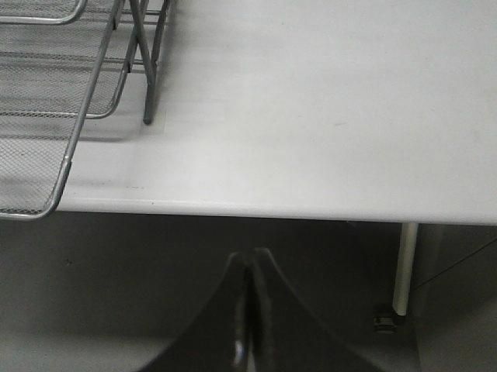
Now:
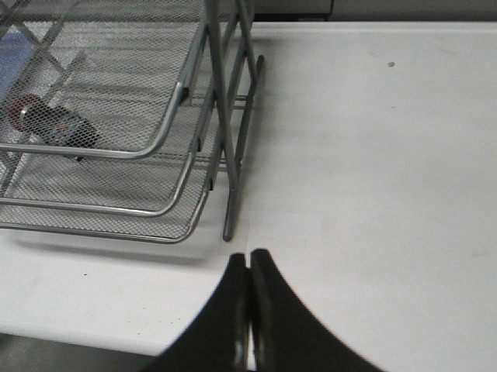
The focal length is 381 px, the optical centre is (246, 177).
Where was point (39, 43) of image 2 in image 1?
out of view
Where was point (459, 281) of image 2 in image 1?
[322, 141]
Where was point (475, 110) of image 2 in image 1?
[344, 25]
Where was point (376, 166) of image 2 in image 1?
[267, 67]
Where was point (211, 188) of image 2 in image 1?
[129, 71]
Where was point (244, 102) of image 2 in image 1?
[157, 17]
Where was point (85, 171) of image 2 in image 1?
[13, 75]
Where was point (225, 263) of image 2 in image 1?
[146, 140]
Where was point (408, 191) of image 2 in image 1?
[291, 83]
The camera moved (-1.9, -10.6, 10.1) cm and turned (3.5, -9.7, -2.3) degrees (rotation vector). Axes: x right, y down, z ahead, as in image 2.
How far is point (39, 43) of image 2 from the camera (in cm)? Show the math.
In image 1: out of view, so can't triangulate
Depth by eye: about 37.4 cm
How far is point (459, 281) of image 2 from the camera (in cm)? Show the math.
In image 1: (322, 141)
Lens distortion: small
With the camera's turn undone = (322, 141) rotated by (-3.5, 9.7, 2.3) degrees = (393, 168)
Parallax in y = 168 - 281 = -113 px
Pixels from centre = 168 - 177 = -9 px
Depth = (focal length * move down - pixels from centre * move ahead) / parallax = (381 * (-10.6) - (-9) * 10.1) / (-113) = (-4038.6 - (-90.9)) / (-113) = -3947.7 / (-113) = 34.9 cm
